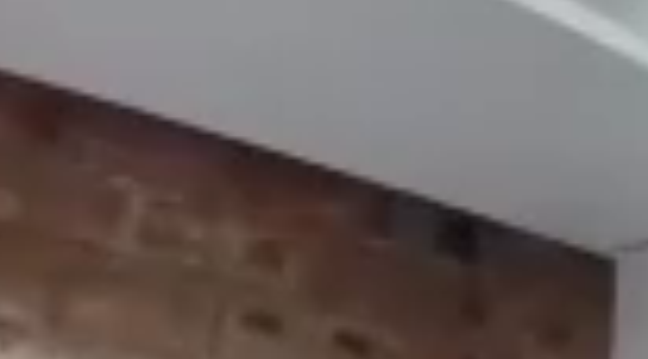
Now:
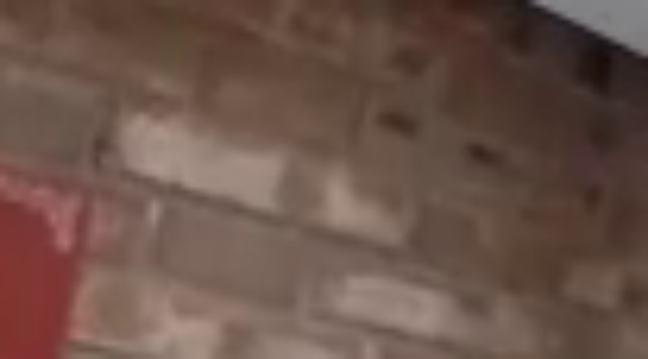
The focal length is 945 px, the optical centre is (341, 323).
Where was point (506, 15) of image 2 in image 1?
[362, 199]
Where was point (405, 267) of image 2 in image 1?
out of view
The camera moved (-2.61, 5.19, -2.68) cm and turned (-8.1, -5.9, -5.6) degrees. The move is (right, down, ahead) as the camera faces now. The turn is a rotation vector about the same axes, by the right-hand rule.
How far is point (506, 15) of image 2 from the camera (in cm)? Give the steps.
Match in image 1: (362, 199)
Lens distortion: too large to triangulate
Depth by eye ~ 74.2 cm
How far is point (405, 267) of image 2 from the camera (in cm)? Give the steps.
Match in image 1: out of view, so can't triangulate
Depth by eye ~ 71.2 cm
